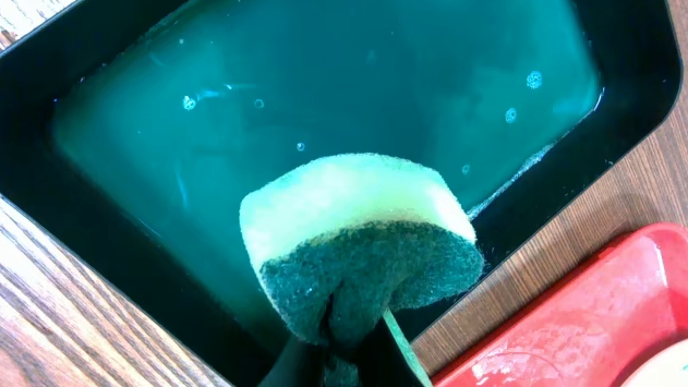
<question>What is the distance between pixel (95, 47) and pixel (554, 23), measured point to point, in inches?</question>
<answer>8.9 inches</answer>
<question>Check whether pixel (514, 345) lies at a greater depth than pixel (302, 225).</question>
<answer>yep</answer>
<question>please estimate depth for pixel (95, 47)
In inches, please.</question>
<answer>5.2 inches</answer>
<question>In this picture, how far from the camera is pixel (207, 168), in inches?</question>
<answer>6.5 inches</answer>
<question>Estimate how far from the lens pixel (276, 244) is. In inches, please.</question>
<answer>2.5 inches</answer>
